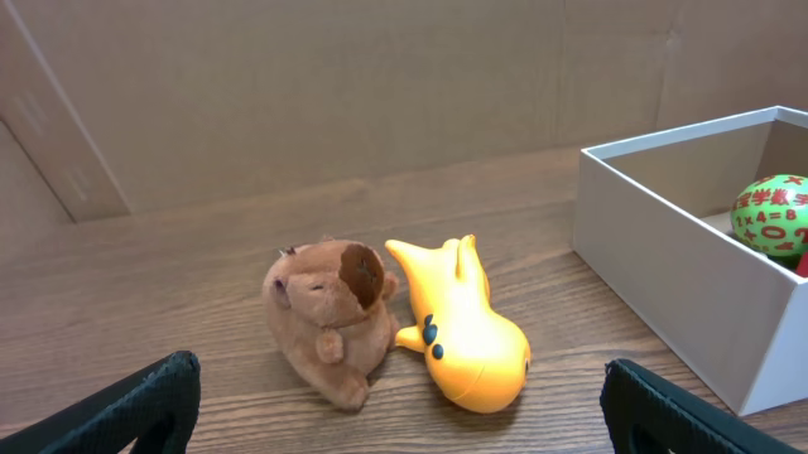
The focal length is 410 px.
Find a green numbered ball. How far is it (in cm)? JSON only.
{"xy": [770, 207], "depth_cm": 31.2}
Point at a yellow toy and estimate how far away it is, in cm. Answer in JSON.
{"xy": [472, 344], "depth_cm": 23.6}
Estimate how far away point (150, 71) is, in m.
0.527
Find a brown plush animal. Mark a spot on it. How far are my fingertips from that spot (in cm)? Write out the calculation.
Where the fingertips would meet: pixel (401, 373), depth ≈ 9.5 cm
Brown plush animal: pixel (330, 288), depth ≈ 24.6 cm
Ahead = object depth - fingertip depth = 24.6 - 9.5 = 15.1 cm
Right of the fingertips ≈ -4.5 cm
Down from the fingertips ≈ 0.2 cm
Total distance = √(ahead² + right² + down²) = √(15.1² + (-4.5)² + 0.2²) = 15.8 cm
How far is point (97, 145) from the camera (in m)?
0.583
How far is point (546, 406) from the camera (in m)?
0.258
